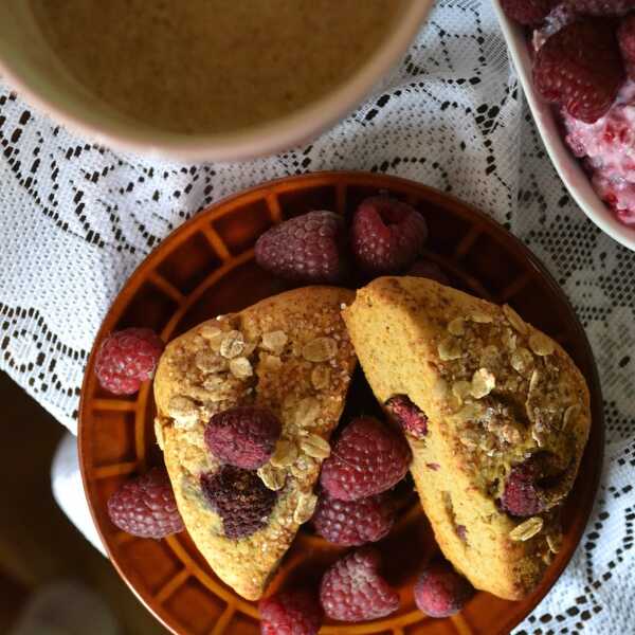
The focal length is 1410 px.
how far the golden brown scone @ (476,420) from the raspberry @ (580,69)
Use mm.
About 108 mm, straight-line.
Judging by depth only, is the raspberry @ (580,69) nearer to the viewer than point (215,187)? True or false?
true
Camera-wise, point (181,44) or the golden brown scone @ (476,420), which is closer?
It looks like point (181,44) is nearer.
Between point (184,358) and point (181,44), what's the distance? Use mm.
Straight line: 126 mm.
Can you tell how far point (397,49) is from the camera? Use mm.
Close to 316 mm.
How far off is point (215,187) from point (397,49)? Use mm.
The distance is about 157 mm.
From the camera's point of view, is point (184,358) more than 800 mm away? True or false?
false
